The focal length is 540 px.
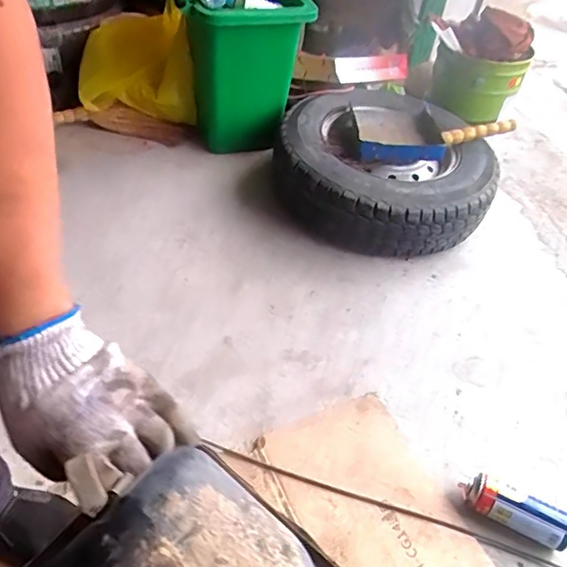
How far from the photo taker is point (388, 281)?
1.360m

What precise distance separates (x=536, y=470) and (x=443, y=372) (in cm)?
25.5

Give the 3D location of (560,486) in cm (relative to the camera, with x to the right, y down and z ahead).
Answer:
(51.8, 37.9, 100.9)

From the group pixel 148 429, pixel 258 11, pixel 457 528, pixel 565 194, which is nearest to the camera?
pixel 148 429

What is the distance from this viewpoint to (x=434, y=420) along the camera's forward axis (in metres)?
1.081

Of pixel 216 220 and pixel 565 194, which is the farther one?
pixel 565 194

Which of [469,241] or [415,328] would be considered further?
[469,241]

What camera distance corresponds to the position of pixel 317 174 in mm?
1332

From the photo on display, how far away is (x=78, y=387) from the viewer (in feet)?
1.241

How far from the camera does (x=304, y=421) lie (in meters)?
1.044

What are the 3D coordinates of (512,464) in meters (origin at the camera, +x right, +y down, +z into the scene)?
(0.435, 0.343, 1.025)

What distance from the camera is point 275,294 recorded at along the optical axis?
126.8 cm

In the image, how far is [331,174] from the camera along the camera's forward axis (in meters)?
1.317

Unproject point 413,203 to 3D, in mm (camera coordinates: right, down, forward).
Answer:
(315, -194, 1299)

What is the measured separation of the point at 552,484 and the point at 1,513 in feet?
3.111

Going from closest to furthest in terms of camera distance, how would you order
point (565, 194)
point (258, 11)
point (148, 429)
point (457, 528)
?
point (148, 429) → point (457, 528) → point (258, 11) → point (565, 194)

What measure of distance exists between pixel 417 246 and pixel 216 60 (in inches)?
29.27

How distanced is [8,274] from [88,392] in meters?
0.100

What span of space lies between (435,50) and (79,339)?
1754mm

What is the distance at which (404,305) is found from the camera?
1.292 m

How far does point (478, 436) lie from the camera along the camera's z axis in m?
1.063

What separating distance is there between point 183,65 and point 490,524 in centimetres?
141.8

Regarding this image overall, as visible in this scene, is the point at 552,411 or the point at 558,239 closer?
the point at 552,411
